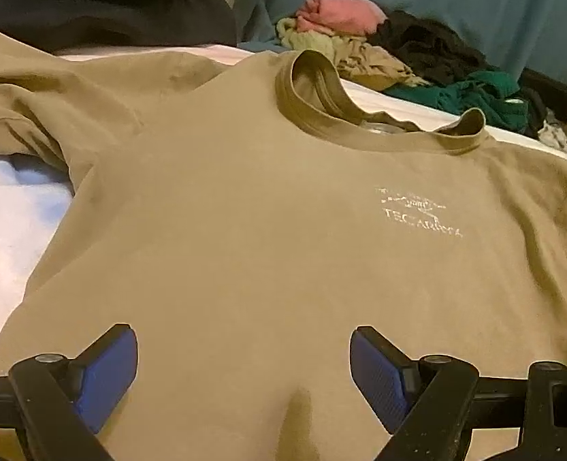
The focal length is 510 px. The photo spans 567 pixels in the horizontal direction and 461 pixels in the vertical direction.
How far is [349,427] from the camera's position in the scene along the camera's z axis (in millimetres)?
192

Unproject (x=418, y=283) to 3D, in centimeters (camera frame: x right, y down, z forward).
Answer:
(7.7, 3.0, 28.2)

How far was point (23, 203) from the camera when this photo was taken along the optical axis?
254mm

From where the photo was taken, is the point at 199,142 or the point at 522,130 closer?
the point at 199,142

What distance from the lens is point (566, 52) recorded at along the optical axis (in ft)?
5.17

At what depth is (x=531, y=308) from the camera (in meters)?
0.30

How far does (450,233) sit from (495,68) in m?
1.21

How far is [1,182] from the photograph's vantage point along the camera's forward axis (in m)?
0.26

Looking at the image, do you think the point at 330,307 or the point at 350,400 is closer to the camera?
the point at 350,400

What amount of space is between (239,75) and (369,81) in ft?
2.58

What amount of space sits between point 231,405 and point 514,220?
0.31 meters

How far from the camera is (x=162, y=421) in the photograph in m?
0.17

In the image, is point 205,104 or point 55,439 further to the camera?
point 205,104

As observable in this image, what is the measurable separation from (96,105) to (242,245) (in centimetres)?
15.7

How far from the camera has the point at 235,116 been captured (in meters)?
0.37

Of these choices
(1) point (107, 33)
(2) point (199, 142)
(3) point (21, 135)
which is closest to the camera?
(3) point (21, 135)

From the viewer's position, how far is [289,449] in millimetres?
177

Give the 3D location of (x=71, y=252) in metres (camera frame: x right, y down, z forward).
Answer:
(-0.092, 0.010, 0.210)

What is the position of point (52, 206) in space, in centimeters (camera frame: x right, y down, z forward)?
(-12.6, -1.3, 25.9)

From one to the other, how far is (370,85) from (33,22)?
0.90m

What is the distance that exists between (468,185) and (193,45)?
1.027 feet

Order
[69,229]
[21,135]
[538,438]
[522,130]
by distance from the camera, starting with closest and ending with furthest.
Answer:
[538,438]
[69,229]
[21,135]
[522,130]

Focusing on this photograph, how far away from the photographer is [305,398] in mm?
198
